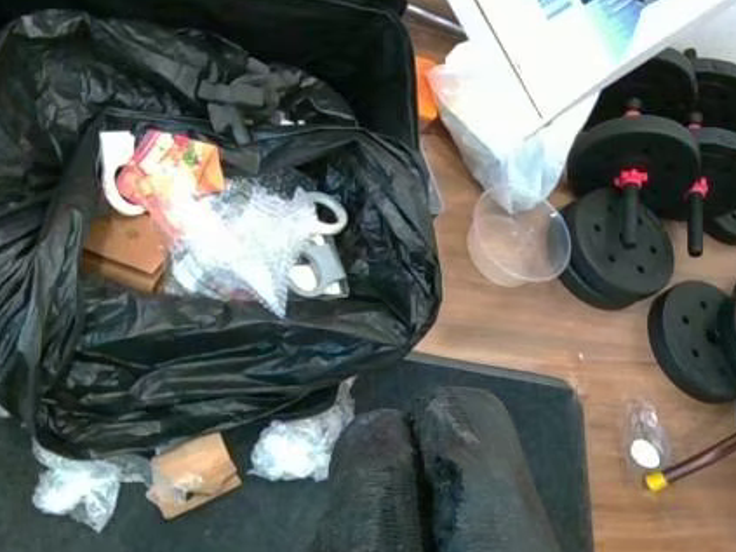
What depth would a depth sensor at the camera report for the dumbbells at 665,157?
Depth: 1130 millimetres.
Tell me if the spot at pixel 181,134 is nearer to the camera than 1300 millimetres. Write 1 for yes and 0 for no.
1
